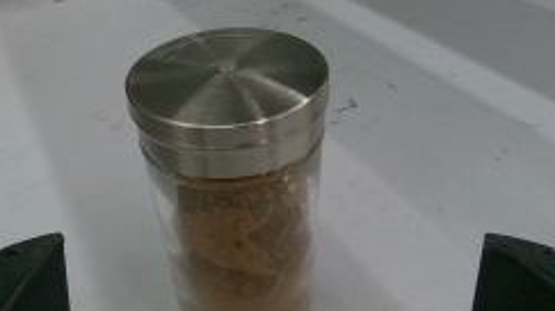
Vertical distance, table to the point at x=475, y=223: 0 cm
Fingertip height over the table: 7 cm
